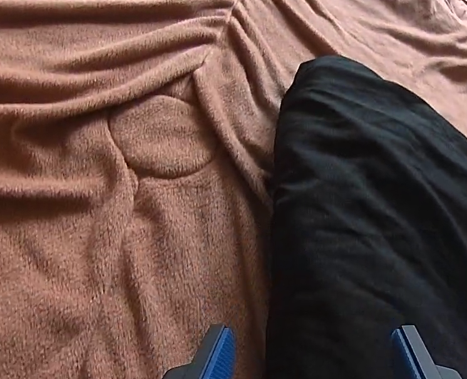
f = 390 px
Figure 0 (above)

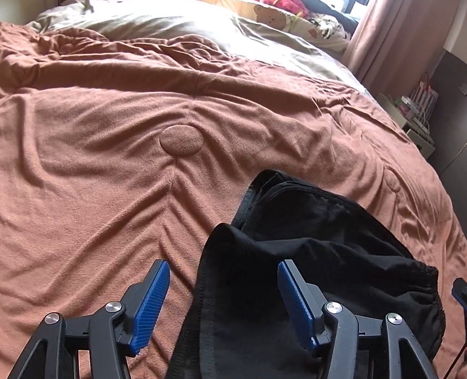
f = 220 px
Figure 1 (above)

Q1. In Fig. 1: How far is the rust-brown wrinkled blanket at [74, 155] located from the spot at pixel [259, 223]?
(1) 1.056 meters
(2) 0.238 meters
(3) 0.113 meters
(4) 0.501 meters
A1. 2

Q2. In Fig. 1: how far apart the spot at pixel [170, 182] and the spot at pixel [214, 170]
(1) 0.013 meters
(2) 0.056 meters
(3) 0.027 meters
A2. 2

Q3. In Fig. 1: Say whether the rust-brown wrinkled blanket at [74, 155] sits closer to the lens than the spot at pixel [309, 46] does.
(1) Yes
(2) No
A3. 1

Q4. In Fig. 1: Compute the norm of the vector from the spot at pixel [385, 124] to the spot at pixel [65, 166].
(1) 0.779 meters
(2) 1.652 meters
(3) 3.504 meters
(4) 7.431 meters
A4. 1

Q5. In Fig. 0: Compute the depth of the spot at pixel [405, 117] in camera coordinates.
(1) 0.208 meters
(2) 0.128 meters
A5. 1

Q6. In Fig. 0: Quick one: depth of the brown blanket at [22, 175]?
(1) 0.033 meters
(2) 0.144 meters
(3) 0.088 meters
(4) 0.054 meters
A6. 2

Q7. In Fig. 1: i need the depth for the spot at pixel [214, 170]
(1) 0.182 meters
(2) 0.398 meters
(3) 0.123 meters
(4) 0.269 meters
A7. 4

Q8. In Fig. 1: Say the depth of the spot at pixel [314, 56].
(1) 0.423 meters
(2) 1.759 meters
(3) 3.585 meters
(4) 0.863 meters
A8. 4

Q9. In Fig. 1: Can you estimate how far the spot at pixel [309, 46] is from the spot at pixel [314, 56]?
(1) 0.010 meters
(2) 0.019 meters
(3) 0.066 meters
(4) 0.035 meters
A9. 3

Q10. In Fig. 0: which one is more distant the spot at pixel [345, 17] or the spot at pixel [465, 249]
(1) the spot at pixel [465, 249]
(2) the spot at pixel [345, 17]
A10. 2

